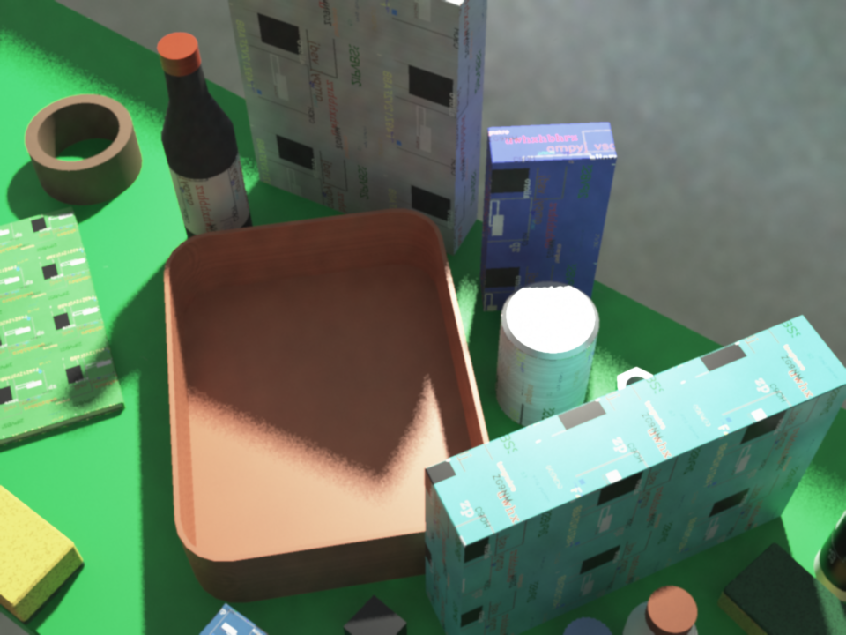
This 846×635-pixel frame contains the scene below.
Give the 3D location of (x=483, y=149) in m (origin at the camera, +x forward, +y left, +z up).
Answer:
(1.336, -0.070, 0.194)

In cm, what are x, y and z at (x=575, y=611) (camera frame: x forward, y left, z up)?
(85.5, -11.2, -21.7)

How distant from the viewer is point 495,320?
1010 millimetres

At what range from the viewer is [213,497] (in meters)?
0.908

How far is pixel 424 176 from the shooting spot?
98.6cm

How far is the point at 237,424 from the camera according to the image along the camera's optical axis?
94.7 centimetres

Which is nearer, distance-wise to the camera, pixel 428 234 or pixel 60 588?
pixel 60 588

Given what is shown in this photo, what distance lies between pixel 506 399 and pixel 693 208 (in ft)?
1.259

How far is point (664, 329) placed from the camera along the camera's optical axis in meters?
1.003

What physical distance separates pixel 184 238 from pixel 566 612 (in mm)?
485

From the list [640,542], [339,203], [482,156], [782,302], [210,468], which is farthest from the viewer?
[482,156]

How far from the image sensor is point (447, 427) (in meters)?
0.944

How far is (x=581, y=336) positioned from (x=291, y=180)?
354 millimetres

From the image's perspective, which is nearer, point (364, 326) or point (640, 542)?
point (640, 542)

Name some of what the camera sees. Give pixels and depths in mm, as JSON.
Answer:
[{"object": "bottle", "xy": [200, 145], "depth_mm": 929}, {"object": "can", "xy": [545, 351], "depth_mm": 858}]

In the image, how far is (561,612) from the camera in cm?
84.9

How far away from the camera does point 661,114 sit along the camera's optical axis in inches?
44.59

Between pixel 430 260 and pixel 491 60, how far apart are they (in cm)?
31.1
